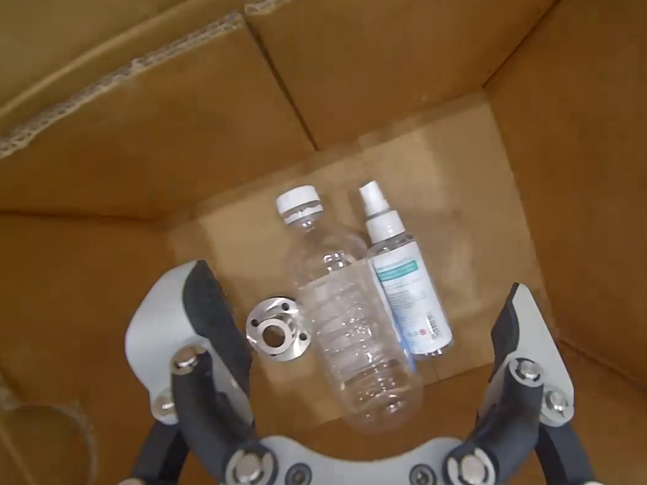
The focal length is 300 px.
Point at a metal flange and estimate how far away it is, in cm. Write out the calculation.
Pixel: (278, 334)
Opposite edges: (264, 300), (287, 360)
Span in the image = sqrt((287 - 264)^2 + (360 - 300)^2) = 64 px
True span ≈ 5.2 cm
Distance = focal length * true span / span in the image = 300 * 5.2 / 64 = 24.4 cm
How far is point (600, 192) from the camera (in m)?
0.154
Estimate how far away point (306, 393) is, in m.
0.250
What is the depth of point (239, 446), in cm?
6.2
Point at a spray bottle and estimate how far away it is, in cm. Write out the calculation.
Pixel: (404, 277)
Opposite edges: (366, 183), (435, 355)
Span in the image = sqrt((435 - 366)^2 + (355 - 183)^2) = 185 px
True span ≈ 12.7 cm
Distance = focal length * true span / span in the image = 300 * 12.7 / 185 = 20.6 cm
